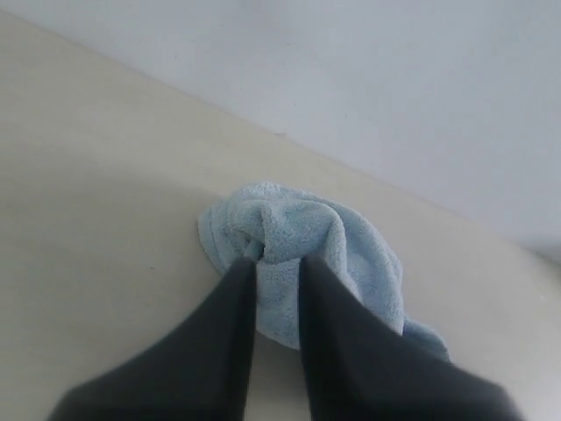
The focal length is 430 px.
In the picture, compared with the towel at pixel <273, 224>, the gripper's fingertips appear lower.
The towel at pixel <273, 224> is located 25 cm from the end effector's fingertips.
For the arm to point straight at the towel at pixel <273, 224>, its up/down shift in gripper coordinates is 9 cm down.
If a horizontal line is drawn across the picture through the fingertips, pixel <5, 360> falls below it.
